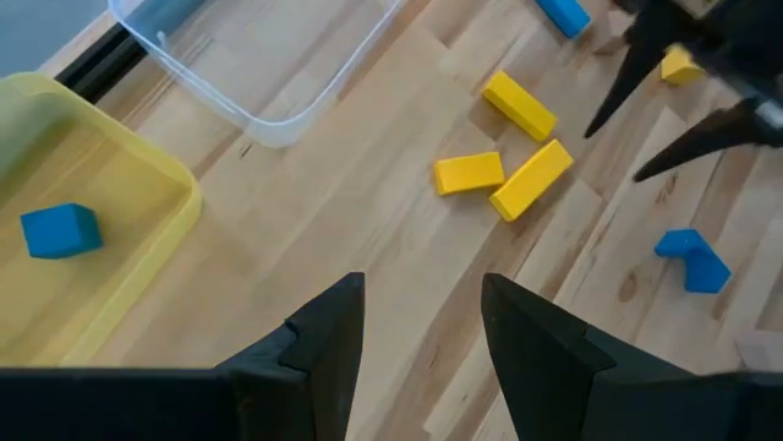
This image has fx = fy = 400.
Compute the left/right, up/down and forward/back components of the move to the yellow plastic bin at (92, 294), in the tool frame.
left 22.8 centimeters / down 8.9 centimeters / forward 15.1 centimeters
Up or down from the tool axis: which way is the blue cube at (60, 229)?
down
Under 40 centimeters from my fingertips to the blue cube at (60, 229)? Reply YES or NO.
YES
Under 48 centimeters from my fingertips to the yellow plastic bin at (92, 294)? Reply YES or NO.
YES
